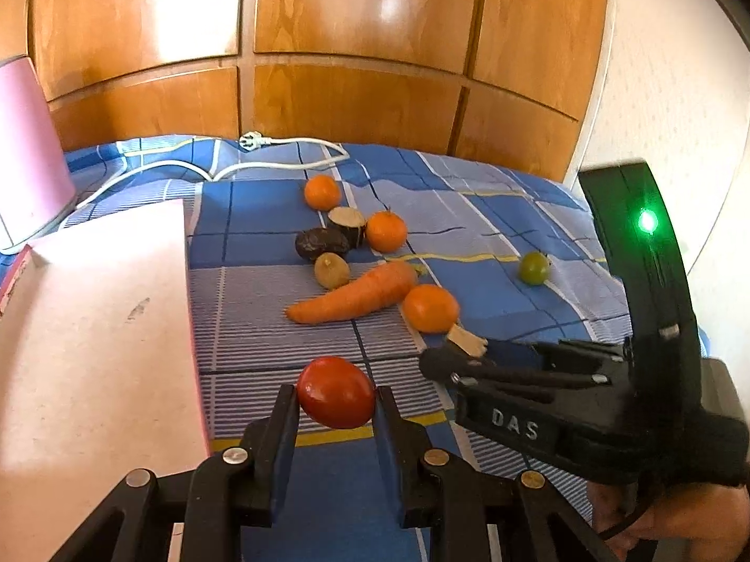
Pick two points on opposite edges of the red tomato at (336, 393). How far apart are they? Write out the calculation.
Actual size: about 2.4 cm
Edges: (319, 423), (354, 364)
Size in pixels = sqrt((354 - 319)^2 + (423 - 364)^2) = 69 px
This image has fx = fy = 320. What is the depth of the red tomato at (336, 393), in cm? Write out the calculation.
Distance = focal length * actual size / size in pixels = 320 * 2.4 / 69 = 11.1 cm
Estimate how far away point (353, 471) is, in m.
0.144
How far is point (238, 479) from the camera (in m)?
0.068
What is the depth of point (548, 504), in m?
0.051
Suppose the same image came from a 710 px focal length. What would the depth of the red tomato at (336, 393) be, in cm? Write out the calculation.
Distance = focal length * actual size / size in pixels = 710 * 2.4 / 69 = 24.7 cm
